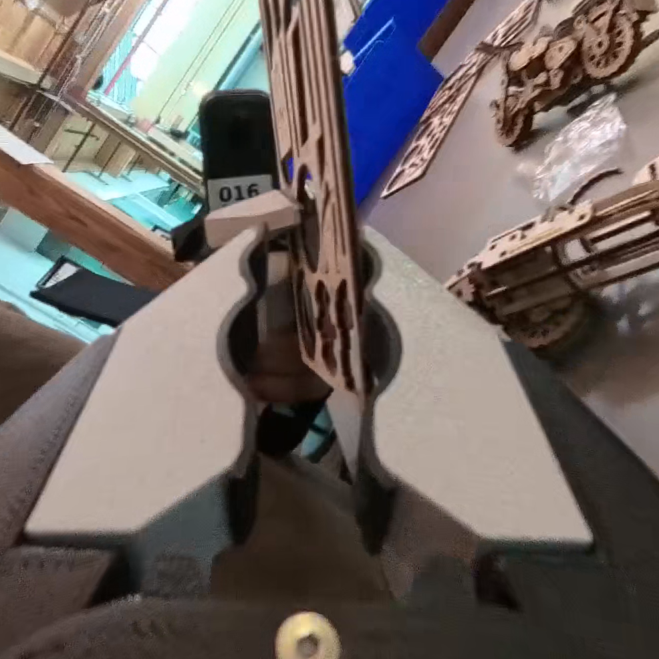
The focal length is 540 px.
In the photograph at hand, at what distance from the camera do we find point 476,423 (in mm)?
80

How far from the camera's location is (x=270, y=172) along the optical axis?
0.315m

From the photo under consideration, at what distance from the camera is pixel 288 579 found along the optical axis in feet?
0.818

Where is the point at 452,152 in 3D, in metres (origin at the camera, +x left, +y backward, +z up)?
(-0.114, -0.495, 0.167)

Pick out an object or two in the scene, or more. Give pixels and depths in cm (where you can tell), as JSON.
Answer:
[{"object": "wooden motorcycle", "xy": [573, 59], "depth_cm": 31.4}, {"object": "wooden cage-like model", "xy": [587, 274], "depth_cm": 21.0}, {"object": "clear plastic bag", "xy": [580, 149]}]

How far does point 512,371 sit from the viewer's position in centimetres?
8.9

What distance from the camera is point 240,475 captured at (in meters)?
0.073

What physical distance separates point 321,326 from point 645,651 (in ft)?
0.373

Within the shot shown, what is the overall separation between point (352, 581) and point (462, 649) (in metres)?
0.211

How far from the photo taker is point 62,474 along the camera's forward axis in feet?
0.233

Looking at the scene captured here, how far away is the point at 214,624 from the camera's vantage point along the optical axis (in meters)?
0.055

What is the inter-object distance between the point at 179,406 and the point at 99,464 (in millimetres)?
13

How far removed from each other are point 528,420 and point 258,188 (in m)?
0.265

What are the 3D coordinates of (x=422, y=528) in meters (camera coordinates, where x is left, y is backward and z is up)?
(-0.012, -0.073, -0.025)

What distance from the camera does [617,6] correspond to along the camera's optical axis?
0.925ft
